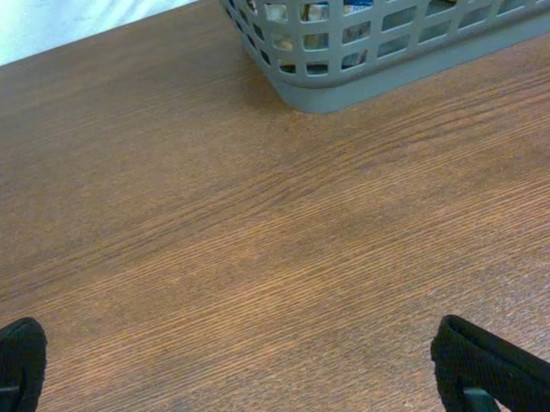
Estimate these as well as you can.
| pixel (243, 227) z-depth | 27.1 cm |
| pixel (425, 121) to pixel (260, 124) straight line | 14.1 cm |
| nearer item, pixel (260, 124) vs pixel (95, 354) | pixel (95, 354) |
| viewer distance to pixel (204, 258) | 25.8 cm |
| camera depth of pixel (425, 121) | 31.7 cm |
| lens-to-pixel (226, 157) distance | 32.1 cm |
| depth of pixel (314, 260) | 24.7 cm |
